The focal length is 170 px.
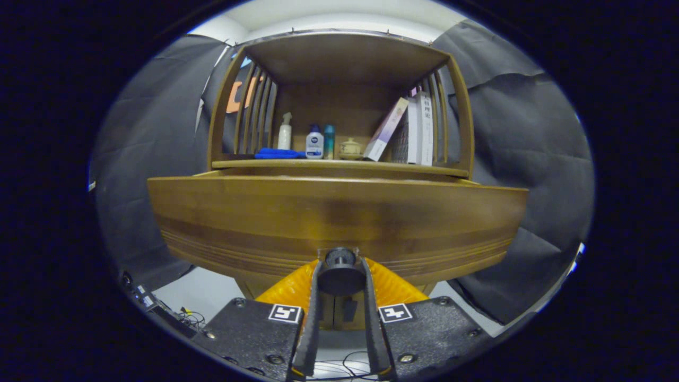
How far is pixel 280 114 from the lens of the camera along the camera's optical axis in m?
0.55

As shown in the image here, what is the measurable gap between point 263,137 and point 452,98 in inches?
43.31

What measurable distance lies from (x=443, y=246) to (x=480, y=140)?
0.93 meters

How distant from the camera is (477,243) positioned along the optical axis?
0.15 m

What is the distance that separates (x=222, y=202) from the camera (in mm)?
124

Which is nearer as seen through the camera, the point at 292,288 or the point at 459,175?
the point at 292,288

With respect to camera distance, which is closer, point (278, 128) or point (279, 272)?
point (279, 272)

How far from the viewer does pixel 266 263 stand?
139 millimetres

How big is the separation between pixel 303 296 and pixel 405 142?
505mm

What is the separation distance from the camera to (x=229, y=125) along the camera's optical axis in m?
0.79

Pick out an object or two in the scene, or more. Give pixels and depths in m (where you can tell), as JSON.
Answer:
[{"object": "white-and-blue bottle", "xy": [314, 142], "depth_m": 0.546}, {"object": "countertop", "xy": [339, 165], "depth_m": 0.275}, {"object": "round dark knob", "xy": [340, 271]}, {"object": "folded blue cloth", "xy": [279, 154], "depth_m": 0.452}, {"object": "white spray bottle", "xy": [285, 131], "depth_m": 0.530}, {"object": "small lidded ceramic pot", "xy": [350, 148], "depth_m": 0.525}]

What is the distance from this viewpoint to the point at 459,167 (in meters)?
0.31

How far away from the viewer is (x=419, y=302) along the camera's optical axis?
0.06 metres

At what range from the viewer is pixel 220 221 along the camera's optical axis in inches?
5.03

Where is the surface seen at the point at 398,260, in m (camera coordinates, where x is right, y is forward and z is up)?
(0.051, 0.144, -0.072)

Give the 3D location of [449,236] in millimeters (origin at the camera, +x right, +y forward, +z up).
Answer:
(104, 141, -48)

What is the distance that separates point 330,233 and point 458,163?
341 mm

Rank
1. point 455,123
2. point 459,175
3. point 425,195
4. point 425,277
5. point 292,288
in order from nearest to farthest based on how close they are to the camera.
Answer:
point 292,288 < point 425,195 < point 425,277 < point 459,175 < point 455,123
